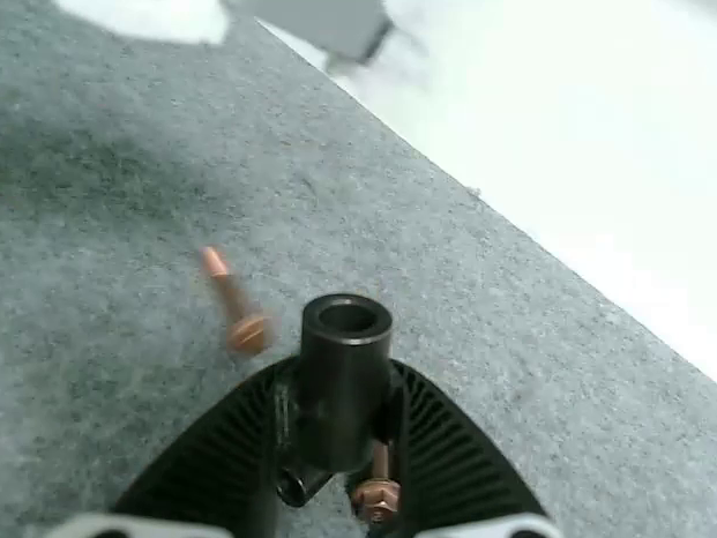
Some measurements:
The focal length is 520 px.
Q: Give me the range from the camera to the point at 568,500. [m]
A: 0.246
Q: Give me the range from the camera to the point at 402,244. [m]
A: 0.362
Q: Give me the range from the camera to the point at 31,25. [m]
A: 0.388
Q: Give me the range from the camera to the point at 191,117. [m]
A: 0.381
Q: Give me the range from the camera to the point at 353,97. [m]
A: 0.538
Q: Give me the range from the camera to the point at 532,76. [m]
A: 0.426
